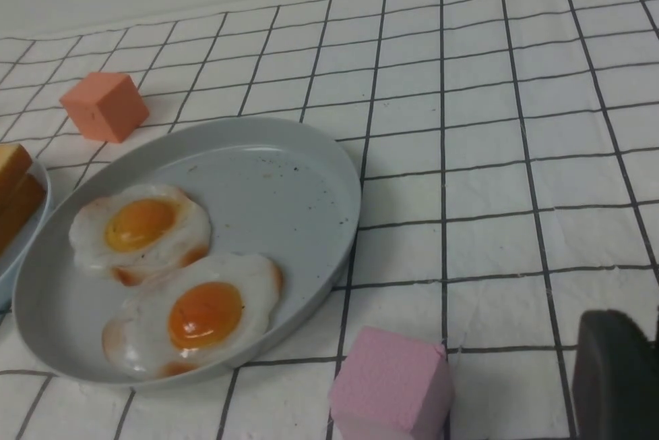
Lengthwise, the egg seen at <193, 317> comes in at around 9.1 centimeters.
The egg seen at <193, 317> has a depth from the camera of 29.5 centimeters.
